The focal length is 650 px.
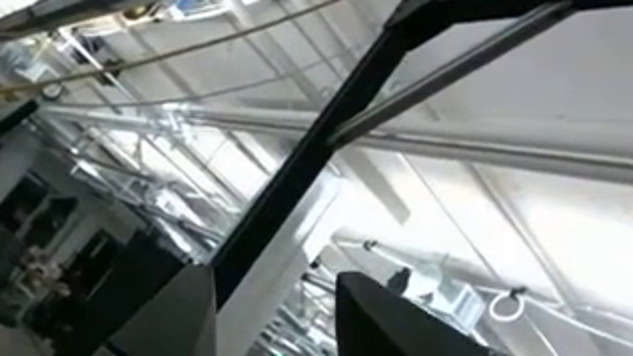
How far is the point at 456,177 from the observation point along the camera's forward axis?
380.8cm

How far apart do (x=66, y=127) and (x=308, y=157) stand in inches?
174.83

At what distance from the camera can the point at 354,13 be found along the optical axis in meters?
3.180

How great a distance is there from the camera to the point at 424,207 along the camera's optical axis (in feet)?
14.072

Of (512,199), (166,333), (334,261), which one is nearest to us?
(166,333)

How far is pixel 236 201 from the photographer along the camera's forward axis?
5058 mm

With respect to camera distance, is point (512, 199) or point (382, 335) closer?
point (382, 335)

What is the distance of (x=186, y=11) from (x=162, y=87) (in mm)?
1154

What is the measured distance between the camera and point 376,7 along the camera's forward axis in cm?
306.9

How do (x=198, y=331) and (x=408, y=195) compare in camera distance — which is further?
(x=408, y=195)

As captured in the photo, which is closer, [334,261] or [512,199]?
[512,199]

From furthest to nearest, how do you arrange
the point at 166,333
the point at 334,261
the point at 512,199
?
the point at 334,261 > the point at 512,199 > the point at 166,333

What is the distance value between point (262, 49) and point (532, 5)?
314.5 cm

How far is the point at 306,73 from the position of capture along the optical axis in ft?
12.162

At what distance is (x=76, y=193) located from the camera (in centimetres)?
464.5

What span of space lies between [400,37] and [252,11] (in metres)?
2.893

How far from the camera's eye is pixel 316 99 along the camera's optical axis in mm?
3825

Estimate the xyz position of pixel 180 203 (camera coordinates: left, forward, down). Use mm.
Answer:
(1103, 5120, 202)

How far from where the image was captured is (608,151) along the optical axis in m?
2.879

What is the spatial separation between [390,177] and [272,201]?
3583 millimetres

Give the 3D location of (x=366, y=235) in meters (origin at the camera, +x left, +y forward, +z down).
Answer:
(-0.357, 5.007, 0.433)

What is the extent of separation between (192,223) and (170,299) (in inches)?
203.01

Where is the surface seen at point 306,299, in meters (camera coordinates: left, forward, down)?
(0.094, 5.010, 0.930)
